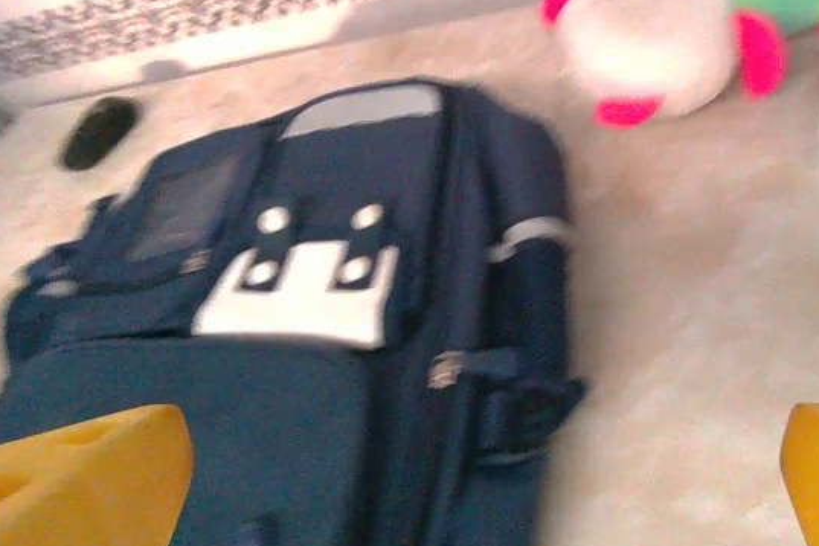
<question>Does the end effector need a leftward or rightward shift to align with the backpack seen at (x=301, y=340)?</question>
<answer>left</answer>
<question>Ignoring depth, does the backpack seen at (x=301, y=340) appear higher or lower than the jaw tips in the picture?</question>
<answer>higher</answer>
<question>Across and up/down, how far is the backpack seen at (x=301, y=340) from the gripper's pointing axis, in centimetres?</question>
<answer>9.1 cm to the left, then 11.7 cm down</answer>
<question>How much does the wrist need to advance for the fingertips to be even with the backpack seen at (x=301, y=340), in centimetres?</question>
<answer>17.3 cm</answer>
